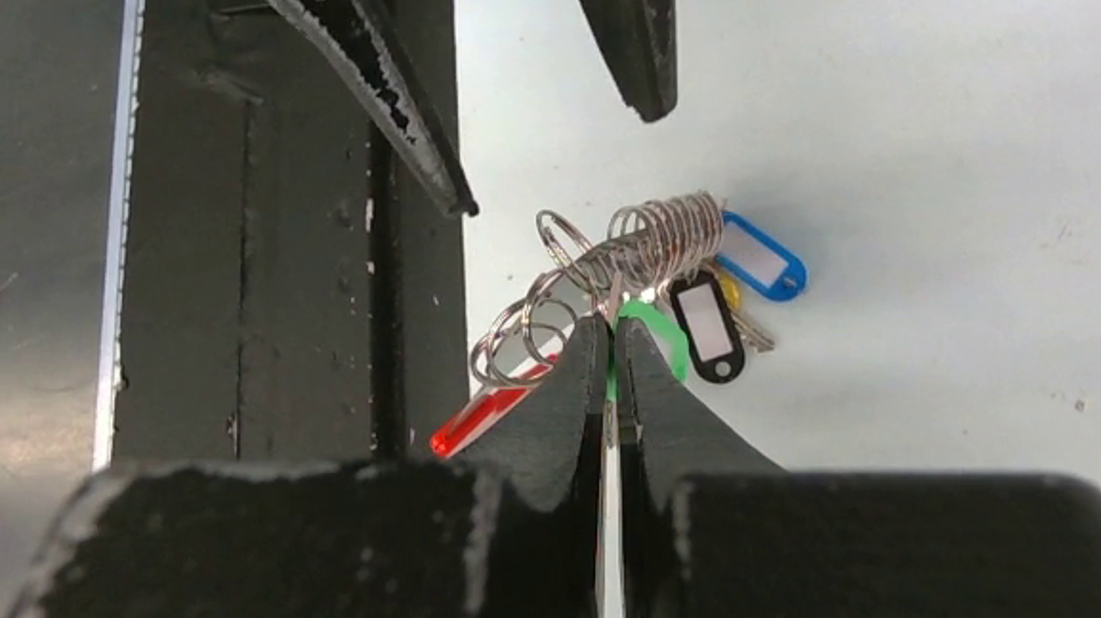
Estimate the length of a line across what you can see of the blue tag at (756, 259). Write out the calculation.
True span ≈ 2.2 cm
Edges: (742, 280), (772, 239)
Apparent span = √((772 − 742)² + (280 − 239)²) = 51 px
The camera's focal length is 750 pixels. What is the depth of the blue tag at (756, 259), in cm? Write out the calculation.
Distance = focal length × true span ÷ apparent span = 750 × 2.2 ÷ 51 = 32.4 cm
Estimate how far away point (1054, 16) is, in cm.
33.2
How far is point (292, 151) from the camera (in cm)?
34.7
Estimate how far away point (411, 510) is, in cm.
3.3
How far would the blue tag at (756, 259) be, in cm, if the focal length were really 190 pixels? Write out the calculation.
Distance = focal length × true span ÷ apparent span = 190 × 2.2 ÷ 51 = 8.2 cm
